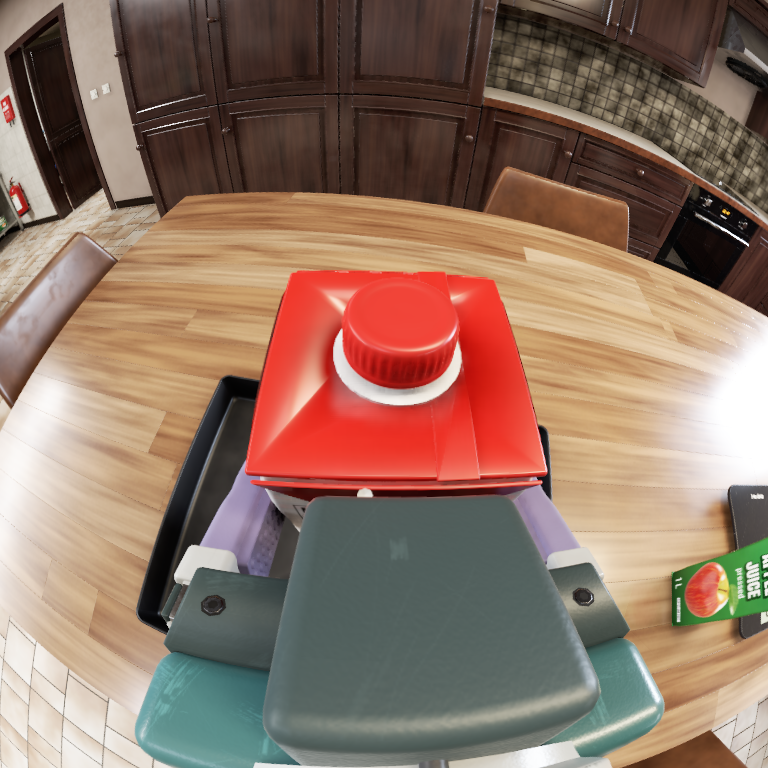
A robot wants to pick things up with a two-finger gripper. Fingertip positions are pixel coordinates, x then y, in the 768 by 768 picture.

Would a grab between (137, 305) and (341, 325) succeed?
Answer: No

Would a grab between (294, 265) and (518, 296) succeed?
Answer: No

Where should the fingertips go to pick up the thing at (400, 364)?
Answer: [[299, 336], [496, 358]]

